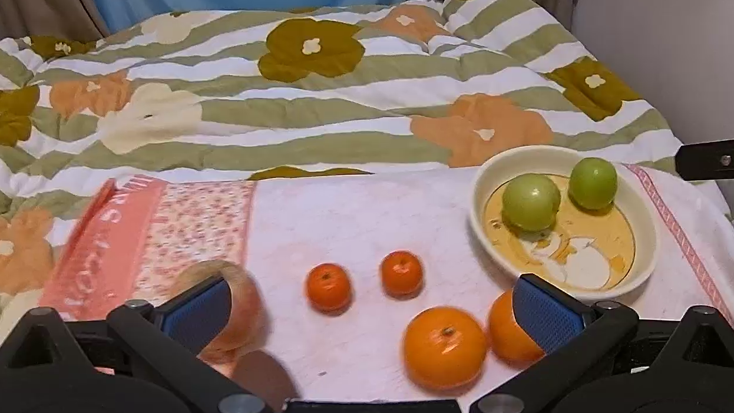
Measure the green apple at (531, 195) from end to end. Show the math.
Real size ~ 5.3 cm
Edge pixels: (531, 173), (531, 231)
Apparent size = 231 - 173 = 58 px
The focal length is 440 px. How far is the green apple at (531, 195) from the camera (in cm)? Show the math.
Depth = focal length * real size / apparent size = 440 * 5.3 / 58 = 40.2 cm
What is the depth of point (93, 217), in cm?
39.6
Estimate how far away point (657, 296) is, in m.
0.340
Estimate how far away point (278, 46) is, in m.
1.026
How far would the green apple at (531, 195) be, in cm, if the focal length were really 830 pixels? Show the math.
Depth = focal length * real size / apparent size = 830 * 5.3 / 58 = 75.8 cm
